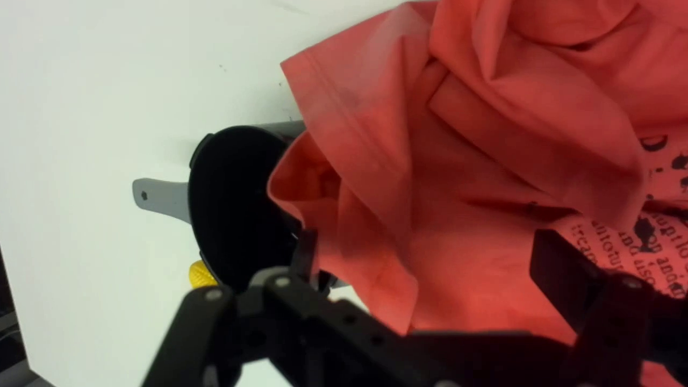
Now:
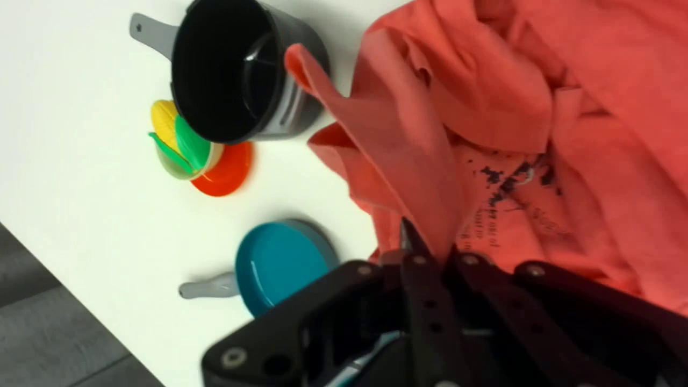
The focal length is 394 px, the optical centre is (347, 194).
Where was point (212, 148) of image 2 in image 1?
hidden
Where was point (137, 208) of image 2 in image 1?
hidden
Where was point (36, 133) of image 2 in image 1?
[92, 311]
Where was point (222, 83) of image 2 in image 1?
[259, 223]
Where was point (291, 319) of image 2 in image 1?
on the gripper
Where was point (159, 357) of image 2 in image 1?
out of view
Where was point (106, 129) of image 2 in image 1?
[155, 292]
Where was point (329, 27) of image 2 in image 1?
hidden
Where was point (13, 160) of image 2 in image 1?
[81, 343]
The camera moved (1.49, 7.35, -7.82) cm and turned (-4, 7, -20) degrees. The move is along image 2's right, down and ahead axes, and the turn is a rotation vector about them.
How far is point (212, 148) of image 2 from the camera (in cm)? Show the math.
Same point in image 1: hidden, so can't triangulate
Depth by eye ≈ 37.2 cm
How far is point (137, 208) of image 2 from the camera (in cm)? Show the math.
Same point in image 1: hidden, so can't triangulate
Depth by eye ≈ 50.0 cm
